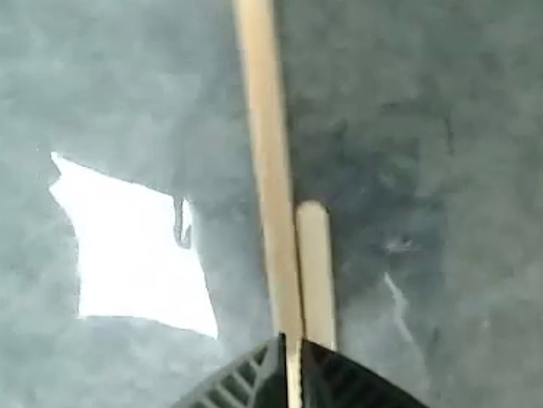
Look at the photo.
[INFO] distance from camera to pixel [114, 281]: 14.1 cm.
[INFO] pixel [38, 217] to pixel [488, 359] straight line: 9.8 cm.
[INFO] Euclidean distance pixel [62, 297] to pixel [447, 22]: 9.5 cm.
[INFO] lens-to-pixel [488, 359] distance: 13.9 cm.
[INFO] dist pixel [228, 31] to pixel [167, 316]: 6.2 cm.
[INFO] range to pixel [38, 217]: 13.6 cm.
